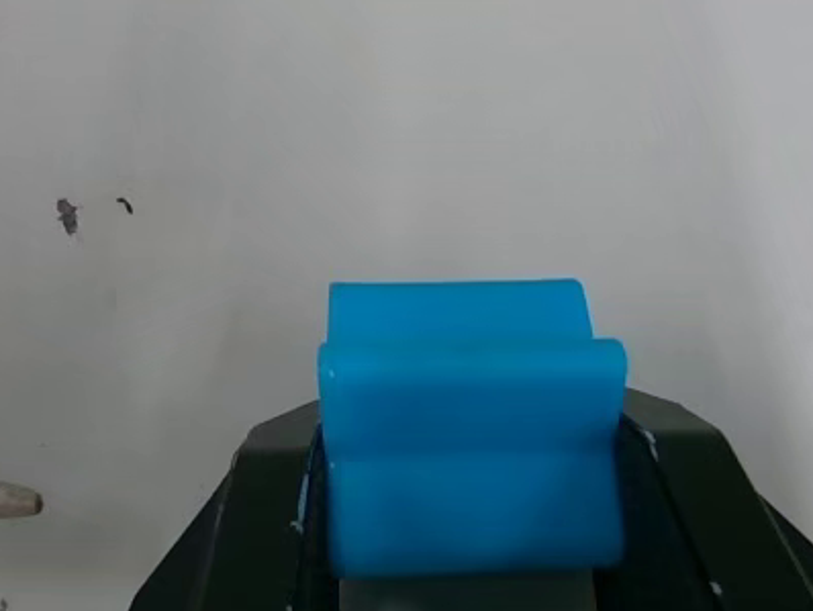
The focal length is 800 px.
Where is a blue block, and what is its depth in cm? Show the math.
Position in the image: (474, 428)
Opposite edges: (324, 430), (618, 426)
Span in pixels = sqrt((618 - 324)^2 + (430 - 426)^2) = 294 px
Actual span ≈ 2.9 cm
Depth = focal length * actual span / span in pixels = 800 * 2.9 / 294 = 7.9 cm
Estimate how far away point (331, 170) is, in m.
0.125
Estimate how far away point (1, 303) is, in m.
0.120
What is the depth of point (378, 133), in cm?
12.7
